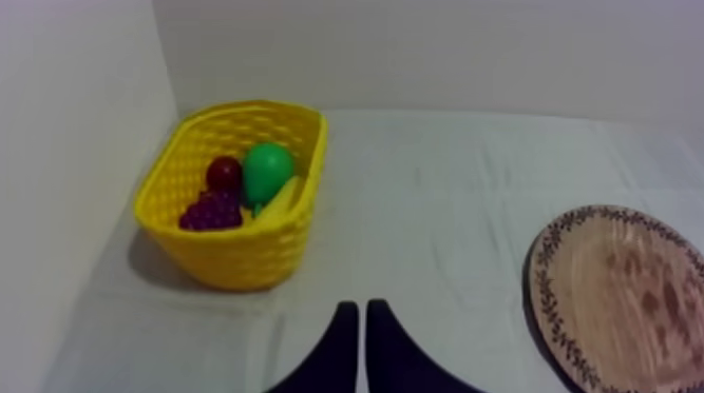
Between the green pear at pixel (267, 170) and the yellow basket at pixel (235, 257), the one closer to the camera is the yellow basket.
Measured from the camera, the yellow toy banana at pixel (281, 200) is 463 millimeters away.
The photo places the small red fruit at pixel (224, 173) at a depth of 505 millimeters.
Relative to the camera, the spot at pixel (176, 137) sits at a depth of 473 millimeters.
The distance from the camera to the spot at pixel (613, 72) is 589 millimeters.
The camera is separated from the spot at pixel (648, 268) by 406 millimeters.
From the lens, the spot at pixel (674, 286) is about 380 millimeters away.
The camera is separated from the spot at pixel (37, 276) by 351 millimeters.
